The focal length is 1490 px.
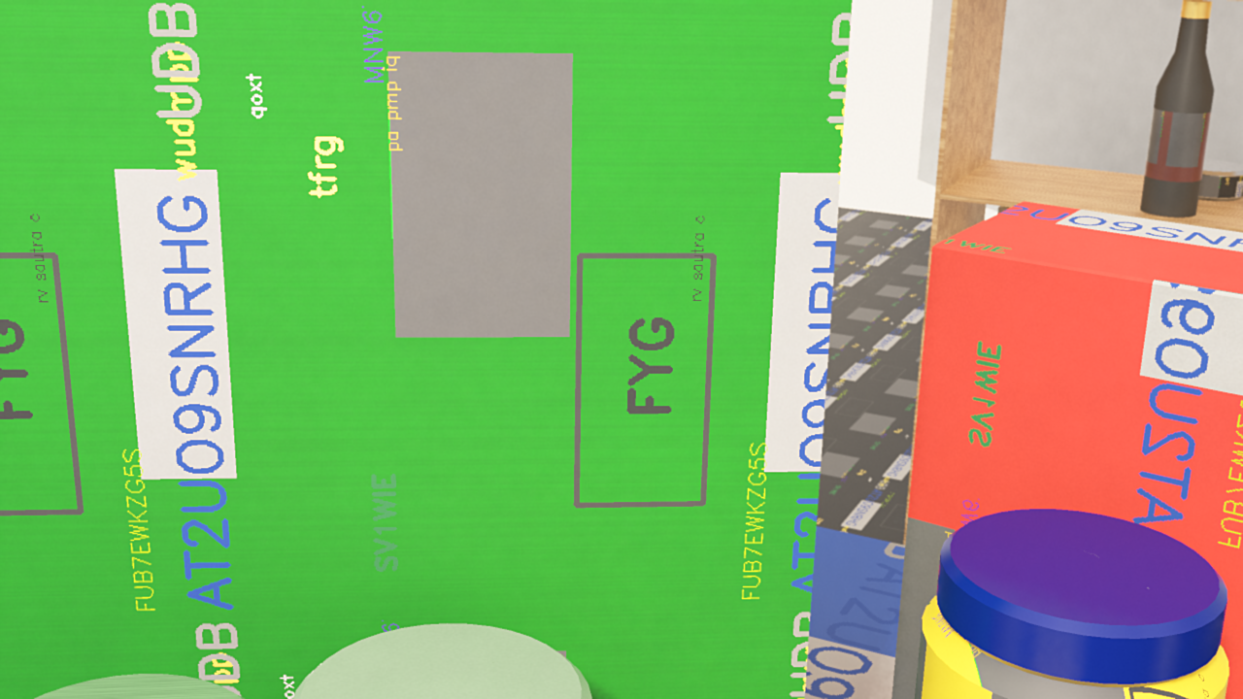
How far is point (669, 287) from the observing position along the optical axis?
30.5cm

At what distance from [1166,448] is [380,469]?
0.674 ft

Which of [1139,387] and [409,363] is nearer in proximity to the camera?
[409,363]

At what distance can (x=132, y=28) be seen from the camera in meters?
0.281

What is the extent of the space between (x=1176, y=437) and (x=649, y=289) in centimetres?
16.2

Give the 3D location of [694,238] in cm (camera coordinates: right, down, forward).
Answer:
(1.5, -2.3, 30.2)

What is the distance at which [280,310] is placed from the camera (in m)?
0.300

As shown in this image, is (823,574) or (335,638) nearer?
(335,638)

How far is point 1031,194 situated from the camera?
173.8 centimetres

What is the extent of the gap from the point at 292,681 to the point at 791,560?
11.3cm

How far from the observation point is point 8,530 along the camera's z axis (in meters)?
0.310

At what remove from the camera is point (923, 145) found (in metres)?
5.409

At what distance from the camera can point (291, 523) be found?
1.033ft

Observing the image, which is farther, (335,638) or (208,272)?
(335,638)

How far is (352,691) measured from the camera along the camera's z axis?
0.281m

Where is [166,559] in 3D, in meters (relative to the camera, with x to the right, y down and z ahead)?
(-0.096, 0.045, 0.315)

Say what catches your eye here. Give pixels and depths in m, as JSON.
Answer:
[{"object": "jar", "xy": [1071, 613], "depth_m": 0.320}]

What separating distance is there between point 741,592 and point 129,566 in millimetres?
132
